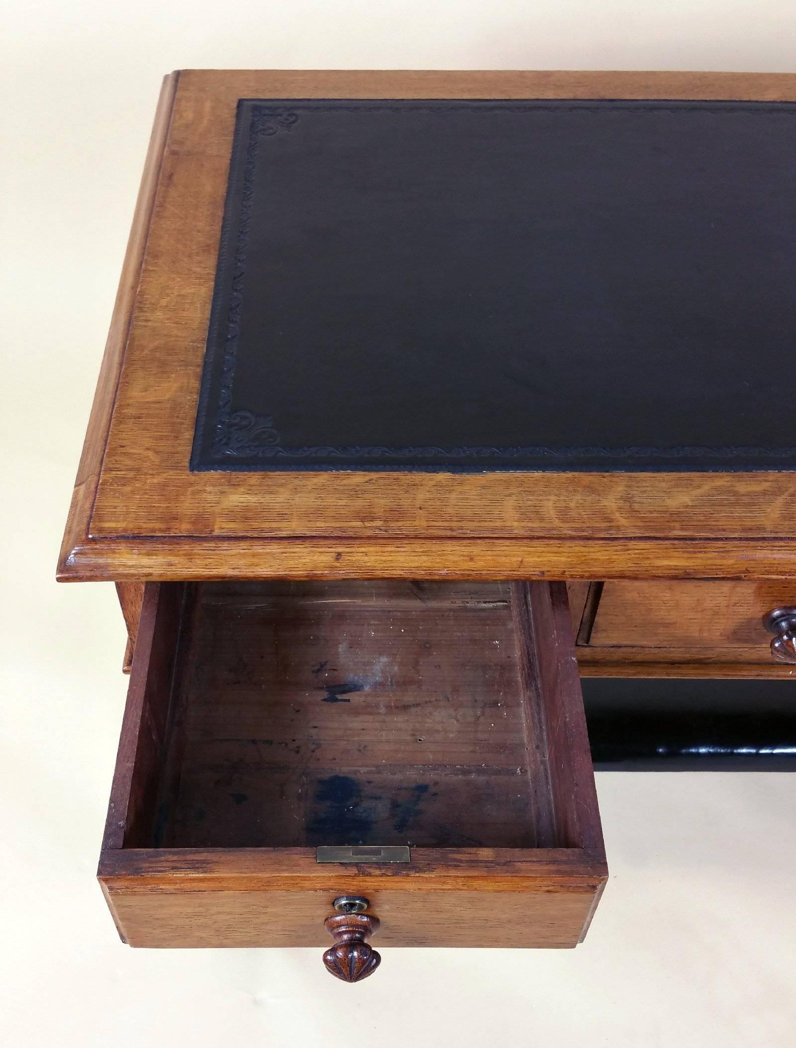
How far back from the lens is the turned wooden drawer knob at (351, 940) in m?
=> 1.064
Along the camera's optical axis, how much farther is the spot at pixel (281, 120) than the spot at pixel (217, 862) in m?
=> 0.411
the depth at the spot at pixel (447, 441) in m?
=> 1.153
